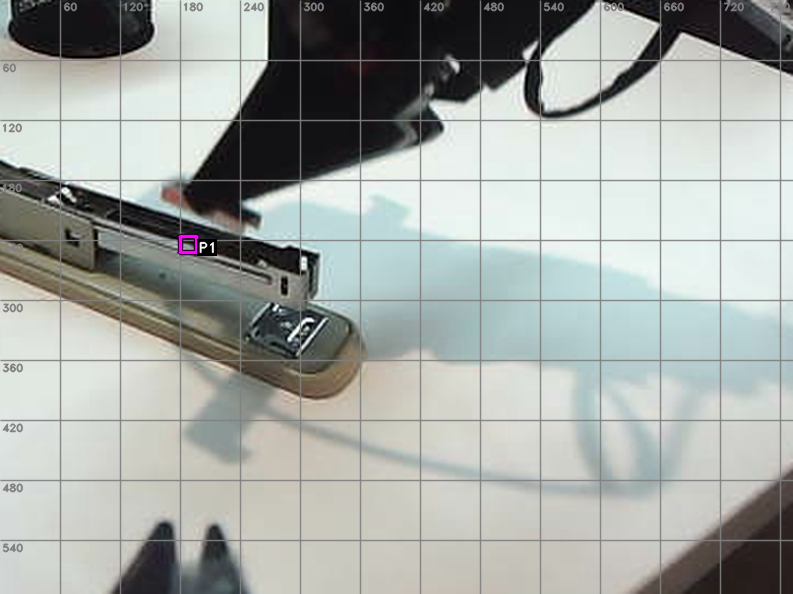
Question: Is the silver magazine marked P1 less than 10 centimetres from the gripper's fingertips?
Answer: No

